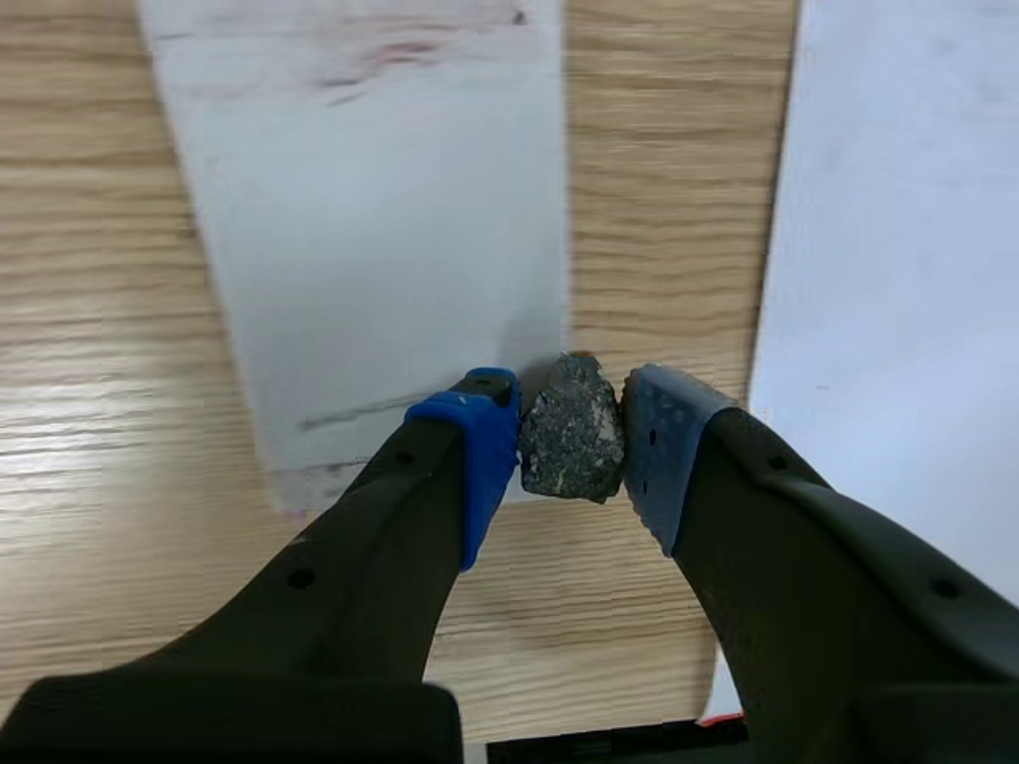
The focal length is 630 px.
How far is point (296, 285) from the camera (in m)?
0.105
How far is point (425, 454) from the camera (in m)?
0.100
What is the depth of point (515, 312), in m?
0.112
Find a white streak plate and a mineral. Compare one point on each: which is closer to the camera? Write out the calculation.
White streak plate: at (368, 223), depth ≈ 10.3 cm
Mineral: at (572, 427), depth ≈ 12.7 cm
Compare the depths: 10.3 < 12.7
Answer: white streak plate
